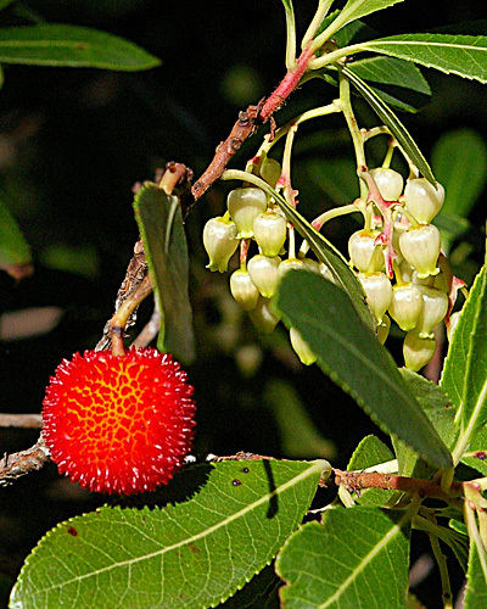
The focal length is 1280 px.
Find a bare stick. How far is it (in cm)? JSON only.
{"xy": [251, 123], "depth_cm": 19.8}
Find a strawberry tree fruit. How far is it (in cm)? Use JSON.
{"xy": [118, 419], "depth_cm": 18.1}
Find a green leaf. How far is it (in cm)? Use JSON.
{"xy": [357, 359], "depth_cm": 15.9}
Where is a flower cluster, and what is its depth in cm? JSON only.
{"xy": [371, 251], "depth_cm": 20.3}
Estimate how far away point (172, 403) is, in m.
0.18
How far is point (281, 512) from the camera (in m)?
0.20
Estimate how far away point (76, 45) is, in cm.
24.1
